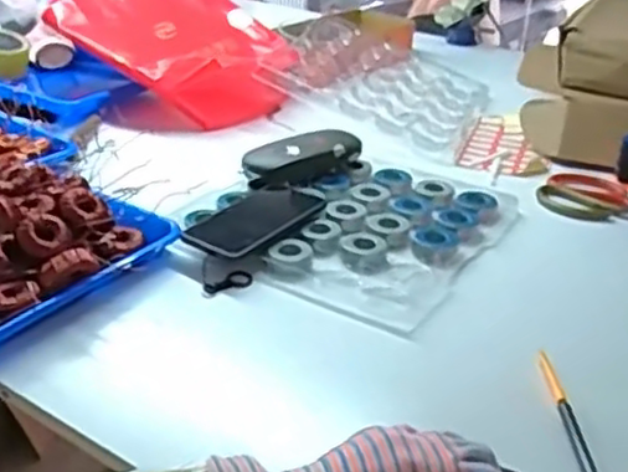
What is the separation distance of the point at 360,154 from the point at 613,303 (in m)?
0.342

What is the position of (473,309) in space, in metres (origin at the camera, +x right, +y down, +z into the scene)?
(0.148, 0.069, 0.783)

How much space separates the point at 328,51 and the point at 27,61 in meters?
0.479

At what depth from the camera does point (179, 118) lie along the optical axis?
3.791 feet

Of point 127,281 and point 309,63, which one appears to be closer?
point 127,281

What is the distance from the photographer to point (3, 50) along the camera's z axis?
1255 mm

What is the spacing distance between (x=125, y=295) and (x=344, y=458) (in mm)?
423

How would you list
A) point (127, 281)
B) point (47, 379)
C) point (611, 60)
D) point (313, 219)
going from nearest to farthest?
point (47, 379) < point (127, 281) < point (313, 219) < point (611, 60)

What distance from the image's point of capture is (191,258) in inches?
31.80

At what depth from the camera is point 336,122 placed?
107.8 cm

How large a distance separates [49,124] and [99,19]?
0.217m

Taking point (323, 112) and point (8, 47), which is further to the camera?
point (8, 47)

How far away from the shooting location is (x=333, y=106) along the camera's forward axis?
110.6 centimetres

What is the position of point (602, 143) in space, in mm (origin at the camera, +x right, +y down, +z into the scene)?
(364, -118, 1069)

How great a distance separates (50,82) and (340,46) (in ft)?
1.550

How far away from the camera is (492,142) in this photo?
113.6 cm

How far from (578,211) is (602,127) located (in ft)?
0.543

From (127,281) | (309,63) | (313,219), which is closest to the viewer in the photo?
(127,281)

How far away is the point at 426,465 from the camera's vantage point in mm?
383

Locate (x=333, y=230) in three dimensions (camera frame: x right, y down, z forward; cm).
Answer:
(2.0, -0.6, 87.3)

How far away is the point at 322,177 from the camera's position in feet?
3.234

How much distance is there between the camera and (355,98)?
1.146 metres

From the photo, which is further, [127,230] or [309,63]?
[309,63]
